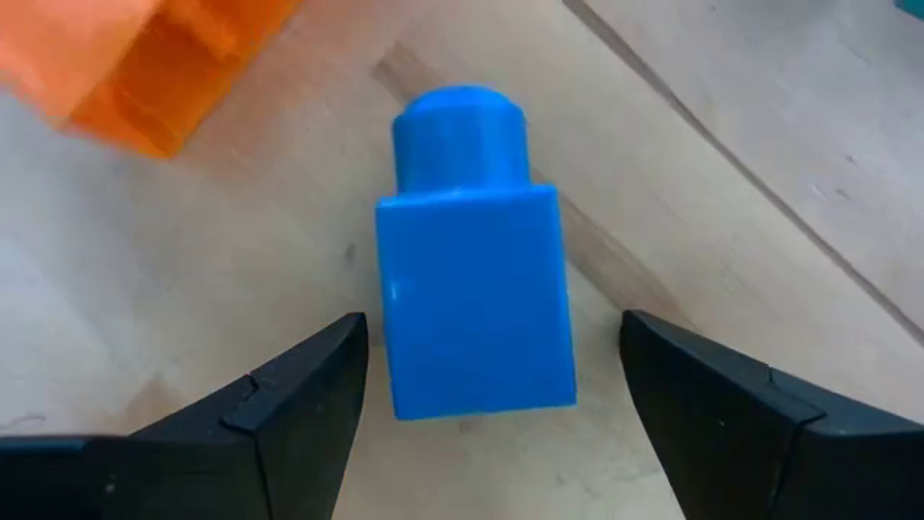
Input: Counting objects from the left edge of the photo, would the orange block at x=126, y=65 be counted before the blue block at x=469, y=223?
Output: yes
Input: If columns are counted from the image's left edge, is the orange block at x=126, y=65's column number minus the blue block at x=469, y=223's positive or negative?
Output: negative
